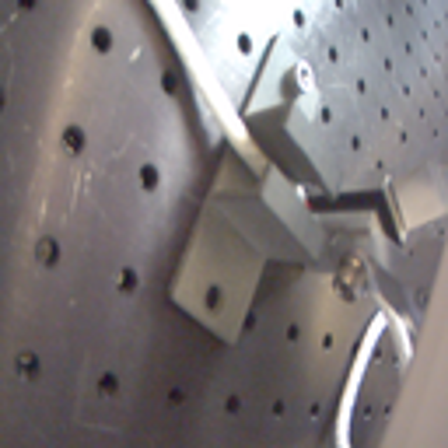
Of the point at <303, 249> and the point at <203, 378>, the point at <303, 249> is higher.
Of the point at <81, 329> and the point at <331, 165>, the point at <81, 329> is lower.
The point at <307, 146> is 0.028 m above the table.
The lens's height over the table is 0.103 m.
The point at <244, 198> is 0.020 m above the table.
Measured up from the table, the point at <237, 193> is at 0.017 m.
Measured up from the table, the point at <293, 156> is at 0.022 m.
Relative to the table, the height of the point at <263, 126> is 0.016 m.
